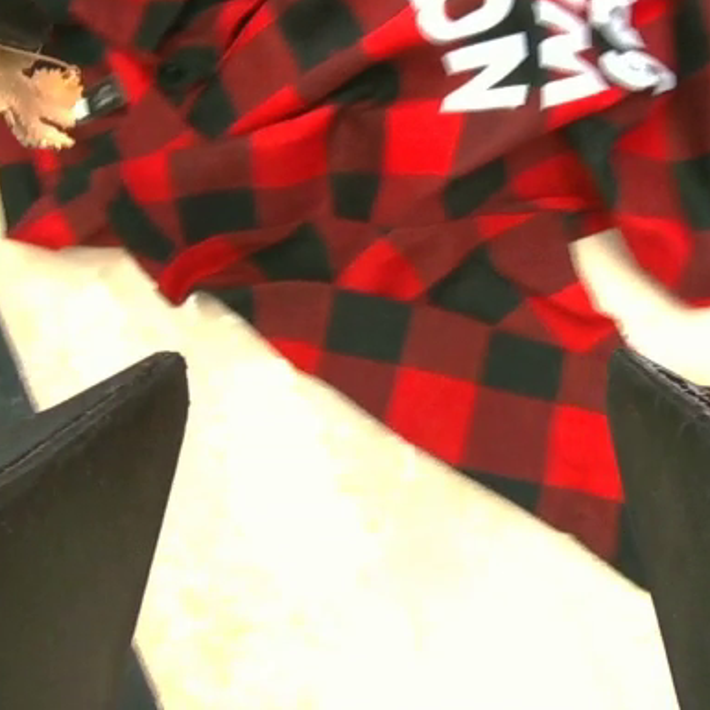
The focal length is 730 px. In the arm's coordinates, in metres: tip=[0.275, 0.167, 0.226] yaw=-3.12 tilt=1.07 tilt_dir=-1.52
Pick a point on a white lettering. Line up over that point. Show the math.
White lettering: pixel (498, 56)
Going straight down, the gripper lands at: (423, 395)
Offset right in the image ~ 0.035 m
Offset up in the image ~ 0.139 m
Image right, in the arm's axes = (cos(yaw), sin(yaw)) = (cos(-3.12), sin(-3.12)) = (-1.000, -0.022)
Image up, in the arm's axes = (-sin(yaw), cos(yaw)) = (0.022, -1.000)
Move = offset right * image right + offset up * image up = 0.035 * (-1.000, -0.022) + 0.139 * (0.022, -1.000) = (-0.032, -0.140) m
Goal = tip + move = (0.275, 0.167) + (-0.032, -0.140) = (0.243, 0.027) m
Distance to move = sqrt((-0.032)**2 + (-0.140)**2) = 0.144 m
Lined up before the move (within 0.02 m)? 0.144 >= 0.02, so no
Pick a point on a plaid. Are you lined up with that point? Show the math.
Plaid: pixel (294, 166)
Going straight down, the gripper lands at: (423, 395)
Offset right in the image ~ -0.058 m
Offset up in the image ~ 0.104 m
Image right, in the arm's axes = (cos(yaw), sin(yaw)) = (cos(-3.12), sin(-3.12)) = (-1.000, -0.022)
Image up, in the arm's axes = (-sin(yaw), cos(yaw)) = (0.022, -1.000)
Move = offset right * image right + offset up * image up = -0.058 * (-1.000, -0.022) + 0.104 * (0.022, -1.000) = (0.060, -0.103) m
Goal = tip + move = (0.275, 0.167) + (0.060, -0.103) = (0.335, 0.064) m
Distance to move = sqrt(0.060**2 + (-0.103)**2) = 0.119 m
Lined up (within 0.02 m)? 0.119 >= 0.02, so no
